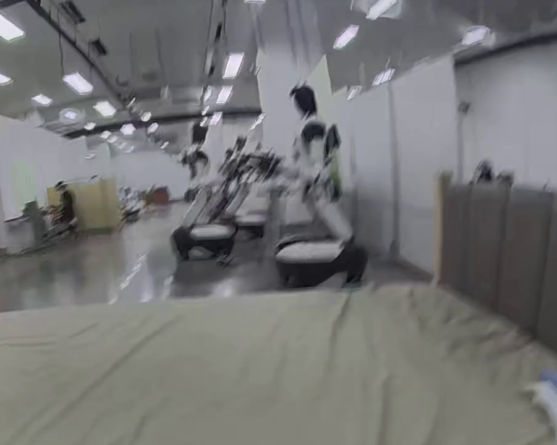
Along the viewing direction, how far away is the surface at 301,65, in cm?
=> 629.9 centimeters
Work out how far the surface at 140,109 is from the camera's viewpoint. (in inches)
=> 334.2 inches
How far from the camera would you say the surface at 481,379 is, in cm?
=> 56.5 centimeters
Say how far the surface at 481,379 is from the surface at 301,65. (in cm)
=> 654.2 centimeters
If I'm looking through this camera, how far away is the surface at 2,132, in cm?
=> 580.1 centimeters
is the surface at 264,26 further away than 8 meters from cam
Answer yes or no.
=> no
